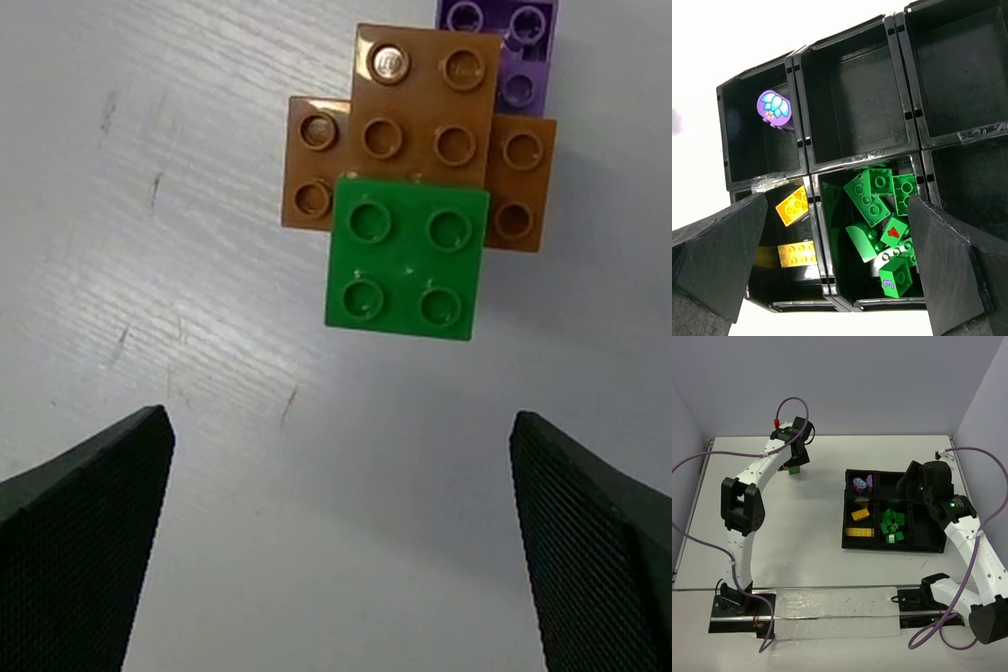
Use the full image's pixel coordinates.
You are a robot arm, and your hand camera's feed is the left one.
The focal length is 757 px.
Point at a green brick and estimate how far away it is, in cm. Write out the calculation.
Pixel: (407, 258)
Endpoints: (397, 334), (413, 183)
Size in the image = sqrt((413 - 397)**2 + (334 - 183)**2) = 152 px
Real size ~ 3.2 cm
Depth = focal length * real size / size in the image = 757 * 3.2 / 152 = 15.9 cm
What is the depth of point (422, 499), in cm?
27.0
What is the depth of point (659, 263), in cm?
24.4
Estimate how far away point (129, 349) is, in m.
0.268
